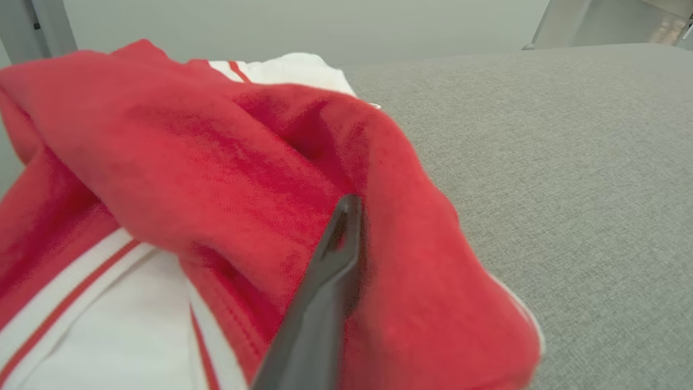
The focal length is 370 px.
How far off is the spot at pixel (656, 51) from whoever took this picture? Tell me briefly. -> About 54.8 centimetres.
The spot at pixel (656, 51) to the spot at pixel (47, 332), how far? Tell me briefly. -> Around 77.7 centimetres.
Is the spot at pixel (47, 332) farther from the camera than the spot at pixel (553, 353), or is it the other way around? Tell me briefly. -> Probably the spot at pixel (553, 353).
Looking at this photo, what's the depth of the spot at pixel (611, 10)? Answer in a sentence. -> That's 264.4 centimetres.
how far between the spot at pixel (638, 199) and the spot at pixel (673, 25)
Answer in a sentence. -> I'd say 354.4 centimetres.
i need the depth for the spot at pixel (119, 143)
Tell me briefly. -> Approximately 10.6 centimetres.
